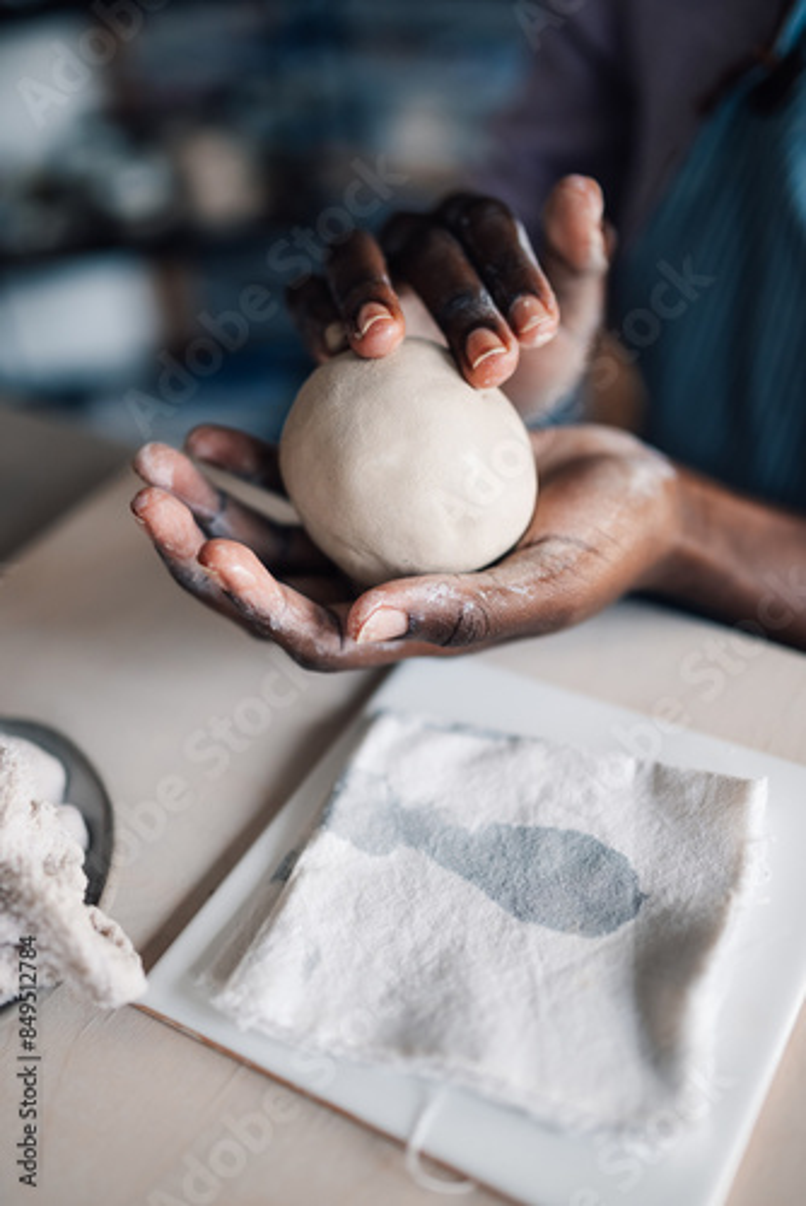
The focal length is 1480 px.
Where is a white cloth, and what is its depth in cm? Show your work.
Location: (510, 922)
Endpoints: (254, 937), (737, 912)
Size in pixels = √((737 - 254)² + (937 - 912)²) = 484 px
Real size ≈ 14.2 cm
Depth = focal length · real size / size in pixels = 1480 · 14.2 / 484 = 43.4 cm
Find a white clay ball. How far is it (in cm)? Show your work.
Location: (406, 466)
Endpoints: (290, 416), (529, 517)
Size in pixels = √((529 - 290)² + (517 - 416)²) = 259 px
Real size ≈ 8.6 cm
Depth = focal length · real size / size in pixels = 1480 · 8.6 / 259 = 49.1 cm
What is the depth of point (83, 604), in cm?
58.2
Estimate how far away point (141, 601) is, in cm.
58.0
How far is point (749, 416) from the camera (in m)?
0.67
